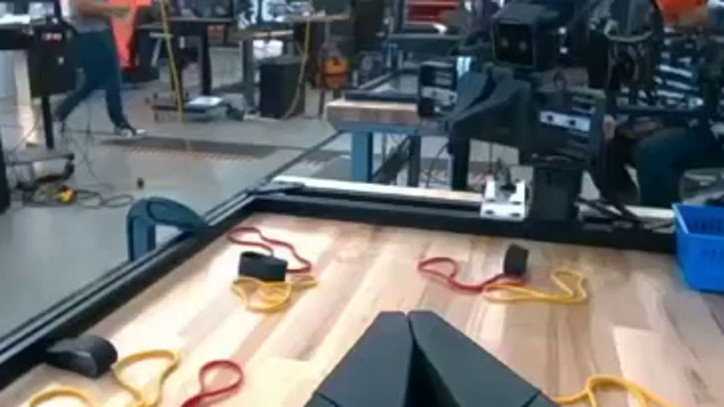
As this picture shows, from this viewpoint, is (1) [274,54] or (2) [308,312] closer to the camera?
(2) [308,312]

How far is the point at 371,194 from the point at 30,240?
2.865m

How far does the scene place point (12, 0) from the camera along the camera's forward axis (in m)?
3.925

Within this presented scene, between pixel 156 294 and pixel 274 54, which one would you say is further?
pixel 274 54

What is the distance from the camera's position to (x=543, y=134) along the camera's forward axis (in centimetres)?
57.0

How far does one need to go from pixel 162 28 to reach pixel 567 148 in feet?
15.406

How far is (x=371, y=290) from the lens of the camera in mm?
599

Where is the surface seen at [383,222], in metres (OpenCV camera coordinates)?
(0.026, 0.024, 0.787)

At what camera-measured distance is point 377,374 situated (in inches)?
3.09

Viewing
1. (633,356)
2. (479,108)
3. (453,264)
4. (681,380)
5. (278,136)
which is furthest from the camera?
(278,136)

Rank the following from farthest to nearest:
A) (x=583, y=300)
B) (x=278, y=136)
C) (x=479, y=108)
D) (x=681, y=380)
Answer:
(x=278, y=136) > (x=583, y=300) > (x=479, y=108) > (x=681, y=380)

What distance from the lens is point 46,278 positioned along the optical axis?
2.737 m

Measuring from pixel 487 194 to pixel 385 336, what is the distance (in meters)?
0.757

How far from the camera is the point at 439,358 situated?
0.085 m

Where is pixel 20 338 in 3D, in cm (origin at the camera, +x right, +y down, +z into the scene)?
(-24.8, 9.8, 46.0)

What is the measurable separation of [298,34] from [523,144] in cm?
465.0

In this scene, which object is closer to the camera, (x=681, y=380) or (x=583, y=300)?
(x=681, y=380)

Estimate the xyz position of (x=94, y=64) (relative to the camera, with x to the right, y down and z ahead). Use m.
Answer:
(-1.792, -0.927, 4.337)

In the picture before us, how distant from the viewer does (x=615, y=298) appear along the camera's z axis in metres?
0.596

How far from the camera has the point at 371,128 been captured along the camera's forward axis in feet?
6.022

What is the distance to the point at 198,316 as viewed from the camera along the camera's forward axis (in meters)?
0.539

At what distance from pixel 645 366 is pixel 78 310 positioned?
0.439 meters

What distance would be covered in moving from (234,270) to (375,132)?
1237 mm
